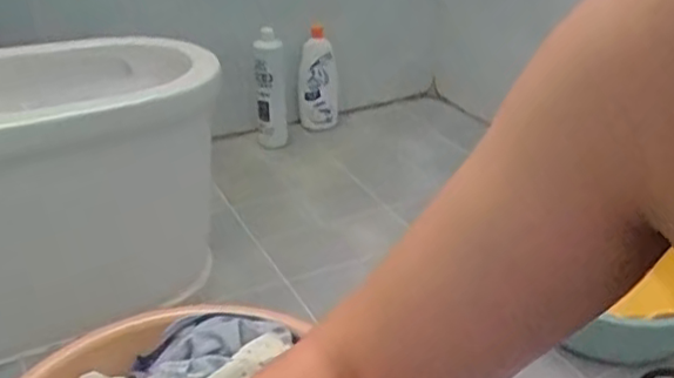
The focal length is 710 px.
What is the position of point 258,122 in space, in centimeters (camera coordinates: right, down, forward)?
(-20.5, -17.4, 187.4)

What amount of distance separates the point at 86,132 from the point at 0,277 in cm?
31.9

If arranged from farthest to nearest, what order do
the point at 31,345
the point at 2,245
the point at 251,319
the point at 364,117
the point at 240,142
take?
the point at 364,117, the point at 240,142, the point at 31,345, the point at 2,245, the point at 251,319

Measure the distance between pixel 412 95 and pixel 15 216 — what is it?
128.2 cm

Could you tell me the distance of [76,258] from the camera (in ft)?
4.122

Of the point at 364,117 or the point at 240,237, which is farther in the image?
the point at 364,117

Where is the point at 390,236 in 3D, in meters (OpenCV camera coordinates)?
(0.124, 0.110, 1.655)

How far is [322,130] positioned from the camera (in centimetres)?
196.6

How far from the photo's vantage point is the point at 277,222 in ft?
5.144

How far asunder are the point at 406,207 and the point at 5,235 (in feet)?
3.105

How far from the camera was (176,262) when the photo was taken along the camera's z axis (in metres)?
1.460

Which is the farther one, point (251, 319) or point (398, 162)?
point (398, 162)

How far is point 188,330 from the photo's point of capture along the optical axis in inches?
36.46

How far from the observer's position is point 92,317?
1.388 meters

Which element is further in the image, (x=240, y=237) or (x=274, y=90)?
(x=274, y=90)

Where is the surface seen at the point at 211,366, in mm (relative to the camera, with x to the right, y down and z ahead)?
(-143, 203, 817)

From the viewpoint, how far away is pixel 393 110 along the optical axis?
80.75 inches

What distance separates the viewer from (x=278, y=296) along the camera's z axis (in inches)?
56.19

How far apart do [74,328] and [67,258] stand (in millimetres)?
196

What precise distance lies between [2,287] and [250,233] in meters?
0.485

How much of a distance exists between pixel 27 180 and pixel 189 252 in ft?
1.554

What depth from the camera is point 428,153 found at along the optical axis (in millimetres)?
1890

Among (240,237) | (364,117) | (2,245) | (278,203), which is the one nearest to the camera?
(2,245)
